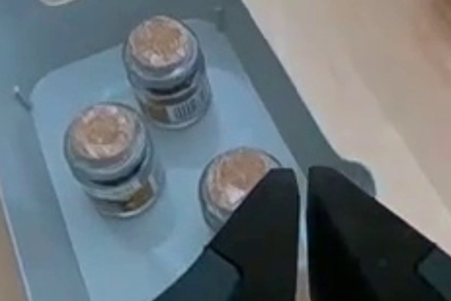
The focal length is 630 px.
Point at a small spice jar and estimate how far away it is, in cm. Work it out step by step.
Pixel: (163, 57)
Endpoints: (130, 81), (204, 63)
Apparent size = sqrt((204 - 130)^2 + (81 - 63)^2) = 76 px
Real size: about 3.8 cm
Depth = focal length * real size / apparent size = 630 * 3.8 / 76 = 31.5 cm
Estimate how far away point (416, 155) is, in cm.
33.6
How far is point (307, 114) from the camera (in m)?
0.295
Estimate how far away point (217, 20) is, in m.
0.378
